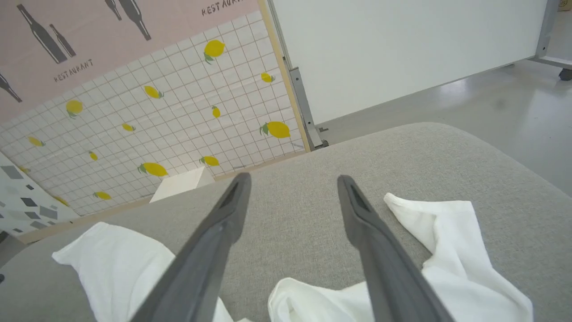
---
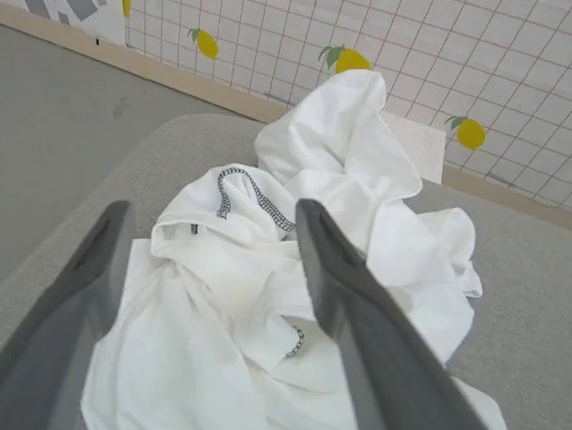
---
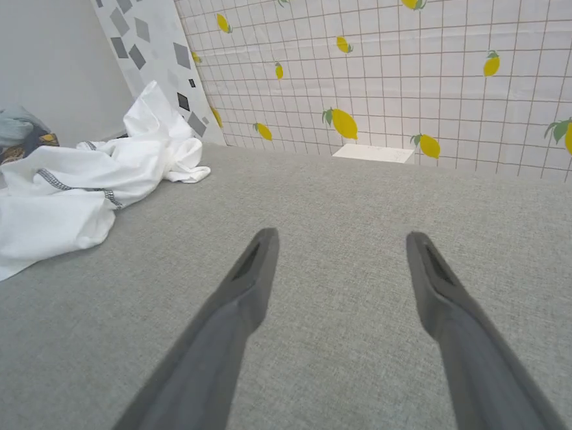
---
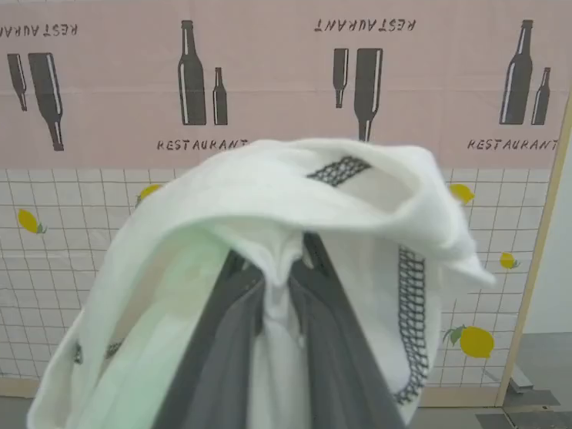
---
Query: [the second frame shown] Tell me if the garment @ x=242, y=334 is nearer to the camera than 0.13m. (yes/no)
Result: no
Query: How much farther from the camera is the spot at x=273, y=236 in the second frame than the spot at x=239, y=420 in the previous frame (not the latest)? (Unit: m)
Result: 0.112
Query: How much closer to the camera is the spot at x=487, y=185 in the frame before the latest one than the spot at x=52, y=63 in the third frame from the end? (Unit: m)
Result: 0.749
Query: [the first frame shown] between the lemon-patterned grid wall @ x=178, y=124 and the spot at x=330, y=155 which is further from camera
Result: lemon-patterned grid wall @ x=178, y=124
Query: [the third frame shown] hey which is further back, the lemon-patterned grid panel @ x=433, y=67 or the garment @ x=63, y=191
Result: lemon-patterned grid panel
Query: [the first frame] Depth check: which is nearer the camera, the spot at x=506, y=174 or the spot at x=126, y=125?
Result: spot at x=506, y=174
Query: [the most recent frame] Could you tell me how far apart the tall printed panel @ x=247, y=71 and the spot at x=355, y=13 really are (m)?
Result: 0.206
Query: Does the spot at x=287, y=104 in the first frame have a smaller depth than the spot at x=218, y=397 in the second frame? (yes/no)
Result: no
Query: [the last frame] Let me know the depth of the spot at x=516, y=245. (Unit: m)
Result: 0.798
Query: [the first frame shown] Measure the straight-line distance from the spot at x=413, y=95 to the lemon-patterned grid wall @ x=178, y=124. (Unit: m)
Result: 1.134
